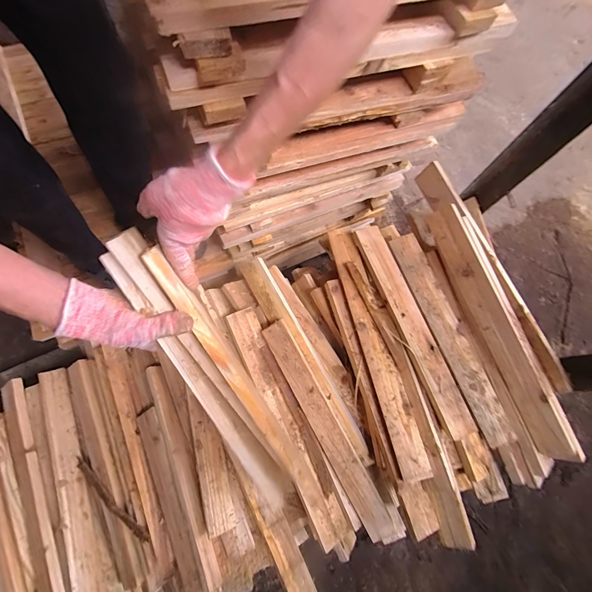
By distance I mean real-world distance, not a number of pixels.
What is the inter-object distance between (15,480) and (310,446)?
66.0 cm

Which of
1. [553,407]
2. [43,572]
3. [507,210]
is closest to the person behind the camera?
[553,407]

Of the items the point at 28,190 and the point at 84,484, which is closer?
the point at 28,190

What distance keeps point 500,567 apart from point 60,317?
1440mm

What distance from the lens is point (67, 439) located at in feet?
2.329

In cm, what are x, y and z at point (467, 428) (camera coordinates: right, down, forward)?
(31.4, 24.3, 56.6)

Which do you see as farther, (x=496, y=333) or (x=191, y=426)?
(x=191, y=426)

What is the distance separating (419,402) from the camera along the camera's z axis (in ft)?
1.905

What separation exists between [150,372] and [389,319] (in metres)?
0.530

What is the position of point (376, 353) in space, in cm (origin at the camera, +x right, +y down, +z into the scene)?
(15.7, 11.2, 60.5)

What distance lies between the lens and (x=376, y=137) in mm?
573

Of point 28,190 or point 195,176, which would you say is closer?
point 195,176

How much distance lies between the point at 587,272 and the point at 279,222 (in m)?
1.334

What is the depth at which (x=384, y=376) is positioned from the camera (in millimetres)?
594

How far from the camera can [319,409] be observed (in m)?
0.628

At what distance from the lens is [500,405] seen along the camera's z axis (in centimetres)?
58.9

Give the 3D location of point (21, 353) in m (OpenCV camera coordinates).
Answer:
(-0.921, 0.194, 1.040)

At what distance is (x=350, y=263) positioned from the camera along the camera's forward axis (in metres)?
0.652

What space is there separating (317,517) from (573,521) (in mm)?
1054

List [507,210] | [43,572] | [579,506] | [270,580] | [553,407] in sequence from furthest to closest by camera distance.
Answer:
[507,210] > [579,506] > [270,580] > [43,572] > [553,407]

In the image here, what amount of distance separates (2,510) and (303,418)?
0.683m

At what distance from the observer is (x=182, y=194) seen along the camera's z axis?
1.026 feet

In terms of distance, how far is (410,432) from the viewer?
0.563 meters
